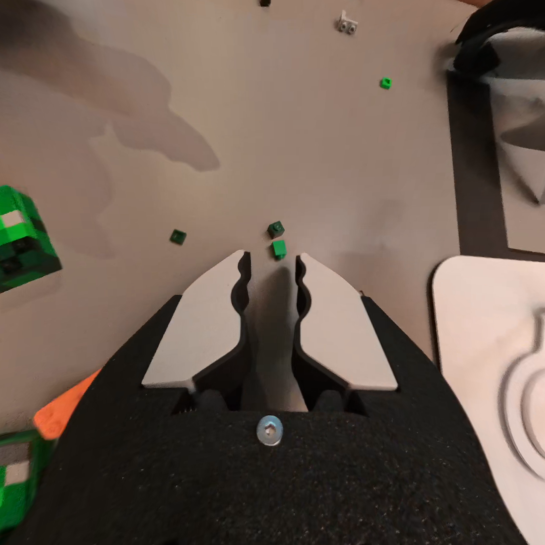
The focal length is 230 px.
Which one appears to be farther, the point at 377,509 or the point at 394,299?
the point at 394,299

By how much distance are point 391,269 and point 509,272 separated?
101 mm

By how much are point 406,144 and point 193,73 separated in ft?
0.59

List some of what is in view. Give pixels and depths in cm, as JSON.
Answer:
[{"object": "grey bracket", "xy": [346, 23], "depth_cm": 20.1}, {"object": "dark green small brick", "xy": [275, 229], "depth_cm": 14.9}, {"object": "bright green small brick", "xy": [279, 249], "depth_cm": 15.1}]

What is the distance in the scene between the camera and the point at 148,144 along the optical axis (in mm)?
158

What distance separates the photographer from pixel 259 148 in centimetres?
17.2

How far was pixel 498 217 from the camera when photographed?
19.7 cm

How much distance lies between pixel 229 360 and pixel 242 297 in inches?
1.64

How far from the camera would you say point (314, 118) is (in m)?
0.18

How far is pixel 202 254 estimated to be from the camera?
5.92 inches

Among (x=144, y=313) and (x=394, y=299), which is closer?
(x=144, y=313)

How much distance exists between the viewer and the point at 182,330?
3.06 inches

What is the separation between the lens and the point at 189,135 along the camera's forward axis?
0.16 metres

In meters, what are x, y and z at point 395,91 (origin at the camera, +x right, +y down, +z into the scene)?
(0.110, -0.161, 0.204)

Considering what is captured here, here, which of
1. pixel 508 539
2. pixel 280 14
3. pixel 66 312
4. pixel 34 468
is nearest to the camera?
pixel 508 539

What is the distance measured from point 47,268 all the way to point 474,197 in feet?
1.03

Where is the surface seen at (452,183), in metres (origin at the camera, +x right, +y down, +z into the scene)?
(0.154, -0.076, 0.196)

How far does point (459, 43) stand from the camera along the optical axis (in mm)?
209
